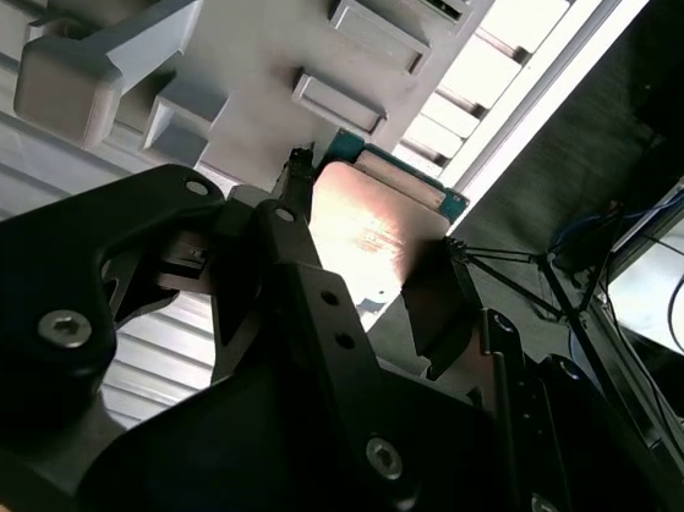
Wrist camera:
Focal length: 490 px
Relative to the camera, the spot at pixel (76, 110) sits at a depth of 161 mm.
The z-distance from the camera to the spot at pixel (54, 105) is 160 mm.
Of the spot at pixel (546, 505) and the spot at pixel (647, 49), the one sitting further away is the spot at pixel (647, 49).
The camera is separated from the spot at pixel (513, 110) by 310 mm.
Measured from the camera, the spot at pixel (470, 297) is 130 mm away.
The camera sees the spot at pixel (457, 108) at a depth of 308 mm.
